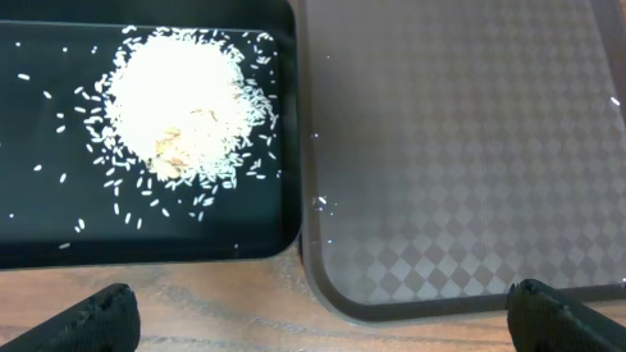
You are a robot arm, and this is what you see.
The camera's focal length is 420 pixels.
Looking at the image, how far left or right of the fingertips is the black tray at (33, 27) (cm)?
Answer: 20.8 cm to the left.
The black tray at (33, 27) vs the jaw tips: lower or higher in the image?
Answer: Higher.
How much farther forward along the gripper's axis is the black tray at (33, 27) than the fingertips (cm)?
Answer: 23.9 cm.
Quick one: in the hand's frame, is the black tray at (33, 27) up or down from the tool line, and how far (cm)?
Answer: 2.5 cm up.
